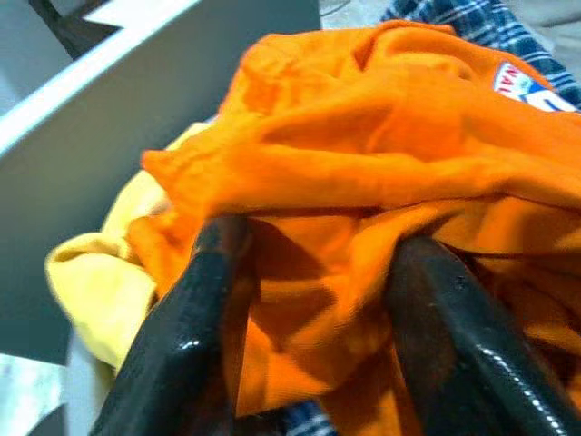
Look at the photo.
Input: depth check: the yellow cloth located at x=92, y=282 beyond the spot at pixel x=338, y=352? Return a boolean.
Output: True
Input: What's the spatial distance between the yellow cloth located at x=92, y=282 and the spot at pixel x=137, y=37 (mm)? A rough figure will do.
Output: 172 millimetres.
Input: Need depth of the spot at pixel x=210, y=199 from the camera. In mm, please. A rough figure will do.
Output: 97 millimetres.
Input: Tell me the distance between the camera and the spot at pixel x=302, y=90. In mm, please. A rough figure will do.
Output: 142 millimetres.
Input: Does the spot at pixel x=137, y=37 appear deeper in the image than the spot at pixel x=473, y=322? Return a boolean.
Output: True
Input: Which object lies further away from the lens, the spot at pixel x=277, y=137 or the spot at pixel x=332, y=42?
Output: The spot at pixel x=332, y=42.
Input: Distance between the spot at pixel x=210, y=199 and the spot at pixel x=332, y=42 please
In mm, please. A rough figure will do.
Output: 117 millimetres.
